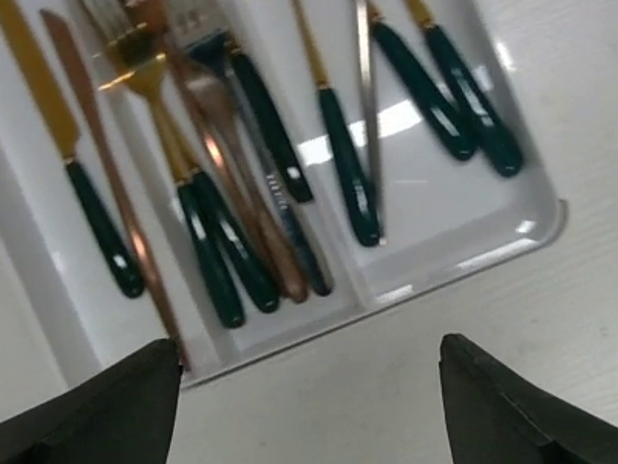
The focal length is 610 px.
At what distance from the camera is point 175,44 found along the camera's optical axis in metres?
0.32

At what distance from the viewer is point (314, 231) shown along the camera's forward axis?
325 mm

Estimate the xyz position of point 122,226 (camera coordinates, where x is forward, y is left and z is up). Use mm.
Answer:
(341, 102, 3)

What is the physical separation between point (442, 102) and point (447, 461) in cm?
19.3

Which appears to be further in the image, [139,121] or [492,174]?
[139,121]

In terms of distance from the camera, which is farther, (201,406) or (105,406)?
(201,406)

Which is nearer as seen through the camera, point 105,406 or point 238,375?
point 105,406

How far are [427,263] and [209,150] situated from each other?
0.424 ft

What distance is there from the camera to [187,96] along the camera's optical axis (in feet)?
1.07

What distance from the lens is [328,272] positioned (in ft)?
1.06

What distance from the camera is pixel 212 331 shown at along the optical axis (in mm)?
337

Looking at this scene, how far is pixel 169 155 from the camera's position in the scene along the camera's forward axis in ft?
1.09

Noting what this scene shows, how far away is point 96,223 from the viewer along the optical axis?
33.9 centimetres

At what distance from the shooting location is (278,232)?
0.32 metres

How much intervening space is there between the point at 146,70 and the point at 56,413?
10.33 inches

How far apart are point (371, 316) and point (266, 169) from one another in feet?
0.32

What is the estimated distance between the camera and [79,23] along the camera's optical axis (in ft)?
1.08

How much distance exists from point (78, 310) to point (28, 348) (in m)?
0.04

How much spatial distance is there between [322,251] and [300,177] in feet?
0.13

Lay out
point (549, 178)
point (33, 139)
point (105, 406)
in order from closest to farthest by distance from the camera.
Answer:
point (105, 406)
point (549, 178)
point (33, 139)

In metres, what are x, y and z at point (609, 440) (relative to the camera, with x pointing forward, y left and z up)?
(0.079, -0.041, -0.028)

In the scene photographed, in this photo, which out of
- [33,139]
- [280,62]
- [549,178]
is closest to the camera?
[549,178]

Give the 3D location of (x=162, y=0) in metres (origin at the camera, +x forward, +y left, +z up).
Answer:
(0.324, 0.075, 0.119)
